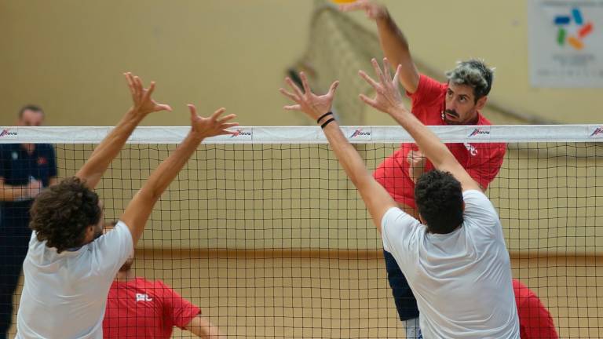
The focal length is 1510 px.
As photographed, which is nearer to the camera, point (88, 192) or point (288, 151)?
point (88, 192)

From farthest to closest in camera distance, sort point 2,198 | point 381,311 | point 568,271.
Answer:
point 568,271 → point 381,311 → point 2,198

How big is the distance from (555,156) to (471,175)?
33.8 feet

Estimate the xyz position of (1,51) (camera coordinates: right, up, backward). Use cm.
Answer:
(-442, 174, -2228)

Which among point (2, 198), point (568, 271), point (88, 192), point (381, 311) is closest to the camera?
point (88, 192)

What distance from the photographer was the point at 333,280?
19.1 metres

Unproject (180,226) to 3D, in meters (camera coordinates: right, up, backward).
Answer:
(-1.72, -0.81, -21.42)

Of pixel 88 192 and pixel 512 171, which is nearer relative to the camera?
pixel 88 192

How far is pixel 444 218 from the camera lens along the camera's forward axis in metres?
6.64

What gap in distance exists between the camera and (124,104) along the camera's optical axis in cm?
2202

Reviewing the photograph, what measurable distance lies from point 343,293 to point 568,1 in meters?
6.01

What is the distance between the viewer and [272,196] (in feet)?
69.6

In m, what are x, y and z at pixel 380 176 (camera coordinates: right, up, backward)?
(0.54, -0.05, -10.44)

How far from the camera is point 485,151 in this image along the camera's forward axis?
1053cm

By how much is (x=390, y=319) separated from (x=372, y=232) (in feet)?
17.1

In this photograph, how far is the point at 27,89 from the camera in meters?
22.2

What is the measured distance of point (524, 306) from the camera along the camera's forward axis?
9289mm

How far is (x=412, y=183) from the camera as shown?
10305 mm

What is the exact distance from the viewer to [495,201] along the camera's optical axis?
20516 mm

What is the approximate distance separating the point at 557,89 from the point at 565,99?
17 centimetres

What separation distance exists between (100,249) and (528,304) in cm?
348

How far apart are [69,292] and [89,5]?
1572 centimetres

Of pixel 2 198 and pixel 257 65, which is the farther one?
pixel 257 65
